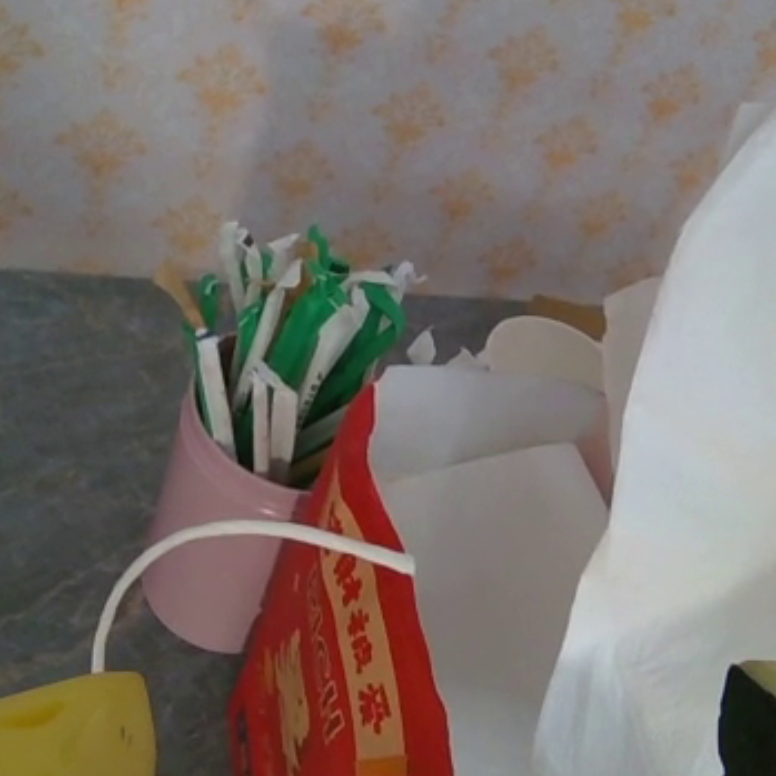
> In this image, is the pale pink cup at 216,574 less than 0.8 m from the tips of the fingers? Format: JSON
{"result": true}
